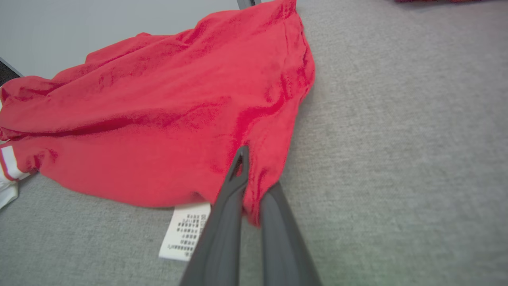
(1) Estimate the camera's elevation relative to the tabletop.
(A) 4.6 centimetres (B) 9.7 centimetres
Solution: (B)
